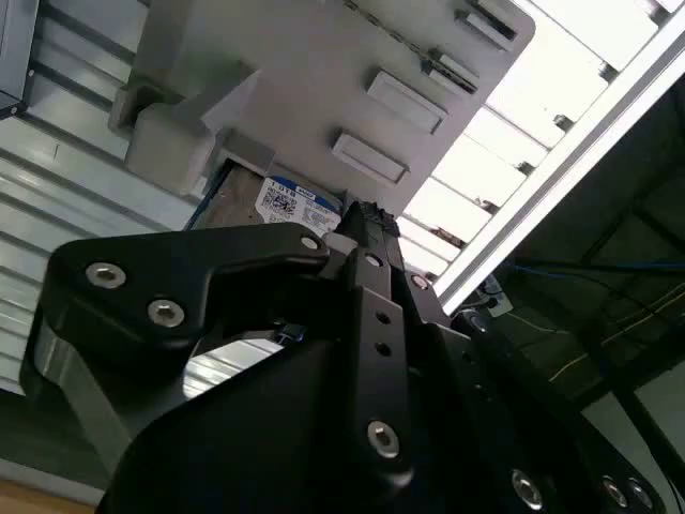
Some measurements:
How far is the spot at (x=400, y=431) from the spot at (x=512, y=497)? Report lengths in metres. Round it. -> It comes to 0.02 m.
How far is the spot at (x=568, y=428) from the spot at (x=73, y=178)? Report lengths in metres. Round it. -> It comes to 0.37 m.
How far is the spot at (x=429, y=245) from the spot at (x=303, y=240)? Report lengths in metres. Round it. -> It comes to 0.27 m.
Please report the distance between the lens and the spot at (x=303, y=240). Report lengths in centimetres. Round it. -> I'd say 11 cm.
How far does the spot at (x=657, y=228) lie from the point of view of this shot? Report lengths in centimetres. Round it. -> Roughly 113 cm from the viewpoint.
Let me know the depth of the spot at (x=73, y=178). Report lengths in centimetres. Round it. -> Somewhere near 34 cm.
